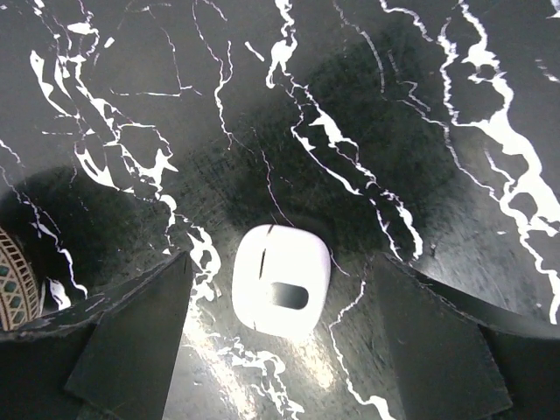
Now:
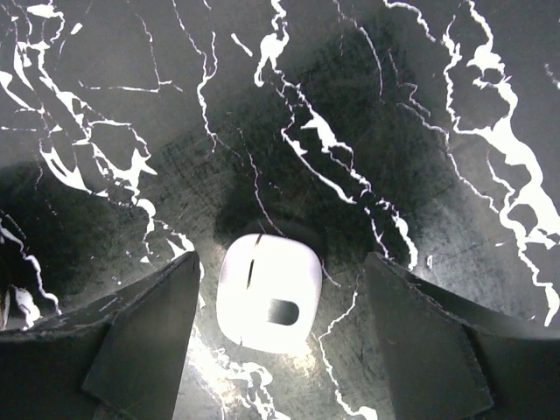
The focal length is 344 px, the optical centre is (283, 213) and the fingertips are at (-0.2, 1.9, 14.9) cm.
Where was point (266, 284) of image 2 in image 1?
[277, 272]
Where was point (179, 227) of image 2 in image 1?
[198, 221]
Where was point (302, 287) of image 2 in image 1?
[312, 275]
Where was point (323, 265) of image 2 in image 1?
[332, 255]
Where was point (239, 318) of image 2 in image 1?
[252, 303]
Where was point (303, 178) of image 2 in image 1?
[312, 172]
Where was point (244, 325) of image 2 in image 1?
[257, 310]
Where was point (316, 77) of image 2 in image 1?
[322, 78]
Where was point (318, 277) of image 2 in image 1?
[327, 266]
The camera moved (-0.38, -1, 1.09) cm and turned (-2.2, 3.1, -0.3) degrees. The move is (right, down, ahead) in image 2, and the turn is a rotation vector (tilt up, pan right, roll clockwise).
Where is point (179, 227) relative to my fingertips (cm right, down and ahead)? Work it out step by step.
In image 1: (198, 221)
Lens distortion: small
Corrected for the turn = (198, 221) rotated by (2.2, -3.1, 0.3) degrees = (178, 207)
Shift in y = 207 − 227 = -20 px
Pixels from centre = 207 − 213 = -6 px
Depth = (focal length × move down − pixels from centre × move ahead) / shift = (344 × (-1) − (-6) × 1.09) / (-20) = (-344 − (-6.54)) / (-20) = -337.46 / (-20) = 16.9 cm
Right of the camera = (x − centre x) × depth / focal length = (179 − 283) × 16.9 / 344 = -5.1 cm
Down from the camera = (y − centre y) × depth / focal length = (227 − 213) × 16.9 / 344 = 0.7 cm
Offset = (right, down, depth) − fingertips = (-5.1, 0.7, 16.9) − (-0.2, 1.9, 14.9) = (-4.9, -1.2, 2.0) cm
Between the fingers? no
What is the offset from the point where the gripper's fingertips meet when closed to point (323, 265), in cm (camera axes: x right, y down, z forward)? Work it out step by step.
In image 1: (332, 255)
Lens distortion: small
Corrected for the turn = (332, 255) rotated by (2.2, -3.1, 0.3) degrees = (313, 242)
Shift in y = 242 − 265 = -23 px
Pixels from centre = 242 − 213 = 29 px
Depth = (focal length × move down − pixels from centre × move ahead) / shift = (344 × (-1) − 29 × 1.09) / (-23) = (-344 − 31.61) / (-23) = -375.61 / (-23) = 16.3 cm
Right of the camera = (x − centre x) × depth / focal length = (323 − 283) × 16.3 / 344 = 1.9 cm
Down from the camera = (y − centre y) × depth / focal length = (265 − 213) × 16.3 / 344 = 2.5 cm
Offset = (right, down, depth) − fingertips = (1.9, 2.5, 16.3) − (-0.2, 1.9, 14.9) = (2.1, 0.6, 1.4) cm
Between the fingers? maybe
